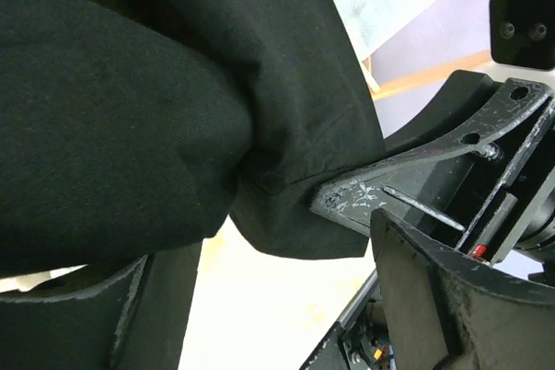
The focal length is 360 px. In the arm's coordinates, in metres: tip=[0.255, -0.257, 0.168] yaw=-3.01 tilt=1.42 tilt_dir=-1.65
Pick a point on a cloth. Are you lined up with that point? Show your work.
Cloth: pixel (113, 98)
Where the gripper would land if lowered vertically: (287, 217)
Error right in the picture ~ -0.085 m
Error up in the picture ~ 0.003 m
Picture right, in the arm's axes = (cos(yaw), sin(yaw)) = (cos(-3.01), sin(-3.01)) = (-0.991, -0.131)
Picture up, in the arm's axes = (-sin(yaw), cos(yaw)) = (0.131, -0.991)
Move = error right * picture right + error up * picture up = -0.085 * (-0.991, -0.131) + 0.003 * (0.131, -0.991) = (0.085, 0.008) m
New position = tip + move = (0.255, -0.257) + (0.085, 0.008) = (0.340, -0.249) m
Distance to move = sqrt(0.085**2 + 0.008**2) = 0.085 m
Lined up (within 0.02 m)? 0.085 >= 0.02, so no
